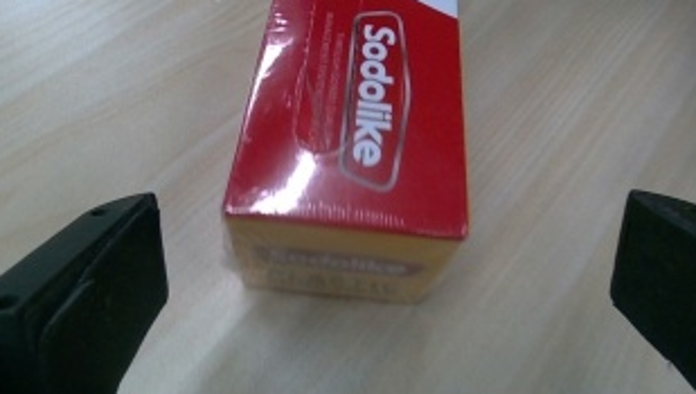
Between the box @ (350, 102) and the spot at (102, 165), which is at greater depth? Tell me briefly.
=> Farther: the spot at (102, 165)
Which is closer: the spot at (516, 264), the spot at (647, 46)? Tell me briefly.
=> The spot at (516, 264), I think.
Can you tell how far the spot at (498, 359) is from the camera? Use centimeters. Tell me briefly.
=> 14.3 centimetres.
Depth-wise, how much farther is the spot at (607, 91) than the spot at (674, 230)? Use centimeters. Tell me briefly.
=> Roughly 11.7 centimetres.
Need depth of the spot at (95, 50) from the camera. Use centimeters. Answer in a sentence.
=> It's roughly 18.1 centimetres from the lens.
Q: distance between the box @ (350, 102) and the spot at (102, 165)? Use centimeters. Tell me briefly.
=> 9.3 centimetres or so.
